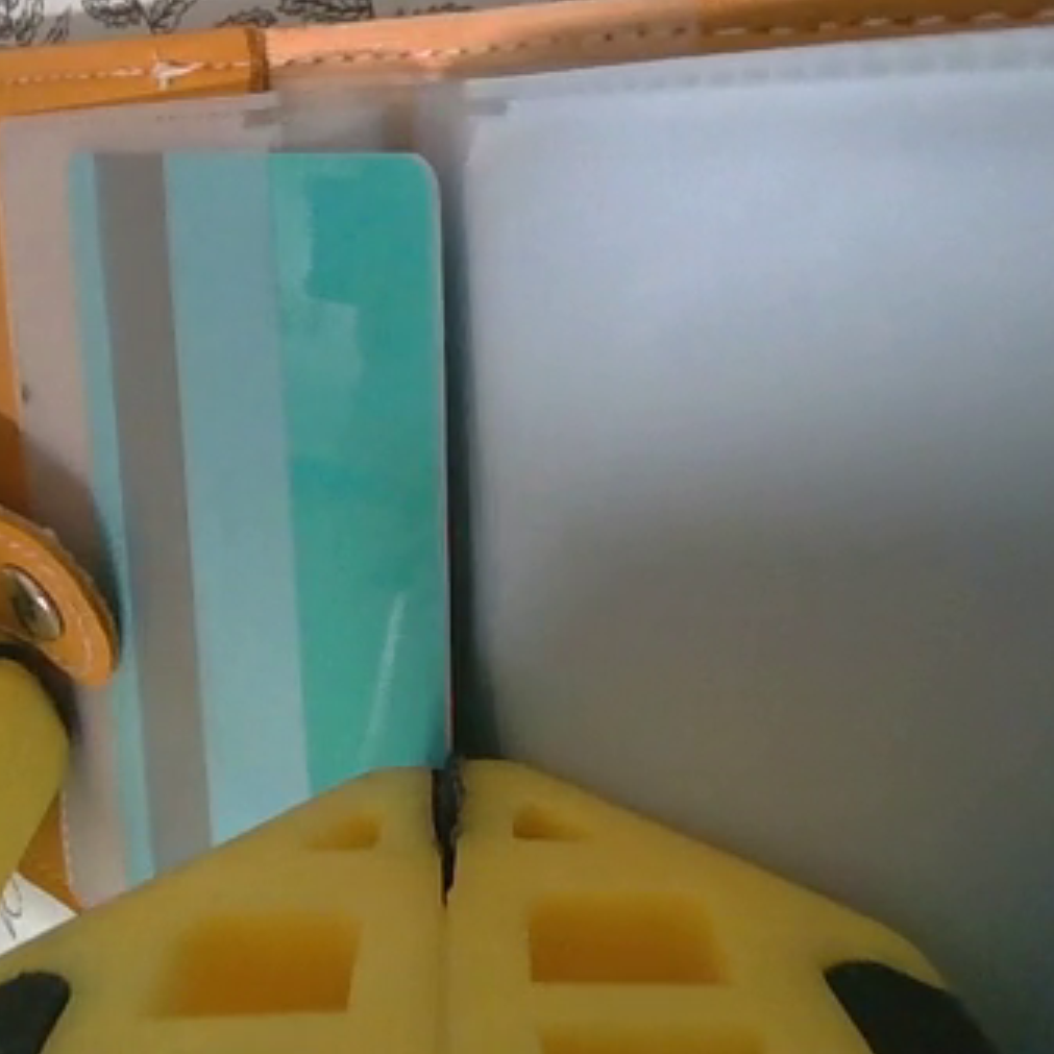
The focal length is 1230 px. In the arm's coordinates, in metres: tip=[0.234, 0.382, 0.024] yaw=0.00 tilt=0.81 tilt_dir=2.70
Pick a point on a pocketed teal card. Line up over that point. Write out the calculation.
Pocketed teal card: pixel (264, 336)
Where the gripper would land: (450, 826)
Gap right in the image ≈ -0.015 m
Gap up in the image ≈ 0.038 m
Image right, in the arm's axes = (cos(yaw), sin(yaw)) = (cos(0.00), sin(0.00)) = (1.000, 0.000)
Image up, in the arm's axes = (-sin(yaw), cos(yaw)) = (0.000, 1.000)
Move = gap right * image right + gap up * image up = -0.015 * (1.000, 0.000) + 0.038 * (0.000, 1.000) = (-0.015, 0.038) m
Goal = tip + move = (0.234, 0.382) + (-0.015, 0.038) = (0.219, 0.420) m
Length of the move = sqrt((-0.015)^2 + 0.038^2) = 0.041 m
Lined up to begin with (within 0.02 m)? 0.041 >= 0.02, so no
